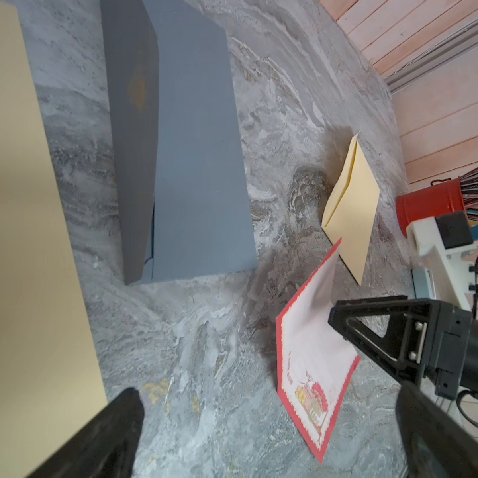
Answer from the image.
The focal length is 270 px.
(1) What left-right shift would put the TCP in line with the paper at pixel x=352, y=203 in cm? Round it. Format: JSON Use signs: + is right.
Solution: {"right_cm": 13}
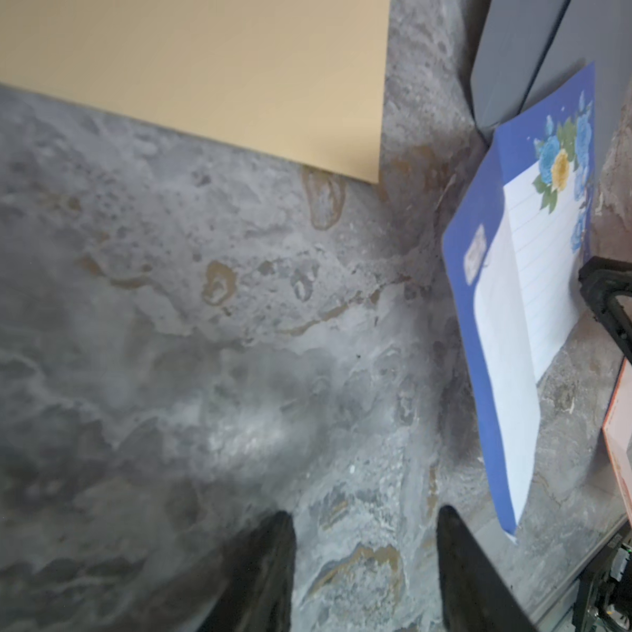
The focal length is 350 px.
(2) What left-right shift would put the TCP in line with the paper at pixel x=515, y=246 in cm? Round it. Format: JSON Use signs: + is right.
Solution: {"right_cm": 6}
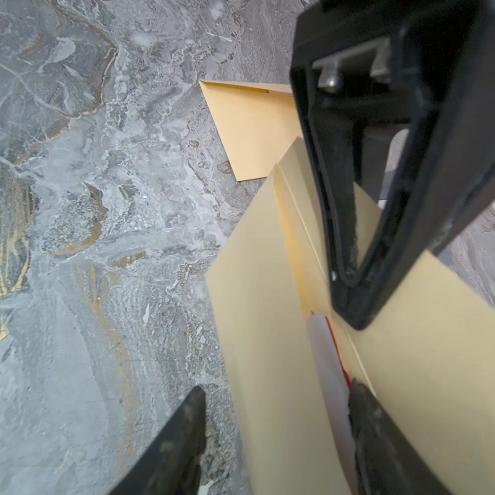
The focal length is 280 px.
(3) What left-right shift would put the TCP in line with the paper at pixel x=252, y=109 in cm? Round it. Format: JSON Use signs: + is right.
Solution: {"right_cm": -3}
